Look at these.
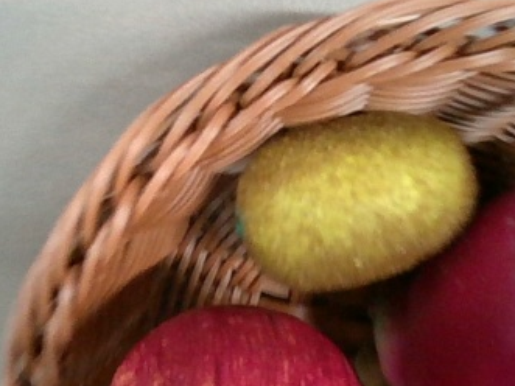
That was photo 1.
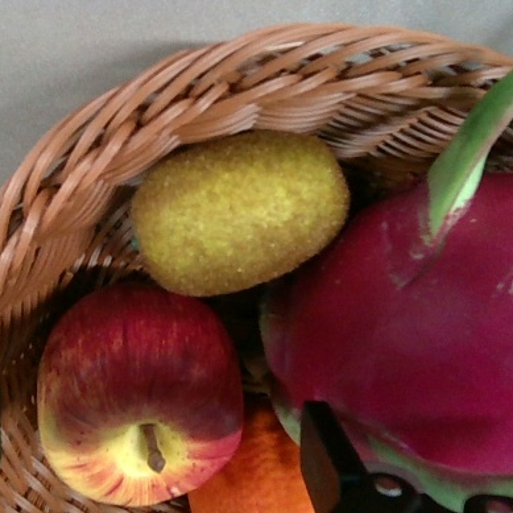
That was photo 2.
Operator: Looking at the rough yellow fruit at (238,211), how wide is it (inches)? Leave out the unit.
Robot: 1.7
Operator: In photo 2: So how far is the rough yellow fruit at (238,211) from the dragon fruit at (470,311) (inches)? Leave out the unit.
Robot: 2.5
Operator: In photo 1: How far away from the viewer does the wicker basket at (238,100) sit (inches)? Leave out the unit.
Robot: 5.5
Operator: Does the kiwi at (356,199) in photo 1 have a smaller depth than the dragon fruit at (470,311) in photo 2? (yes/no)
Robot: No.
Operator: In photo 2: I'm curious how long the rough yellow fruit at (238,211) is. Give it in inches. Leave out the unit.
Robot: 2.5
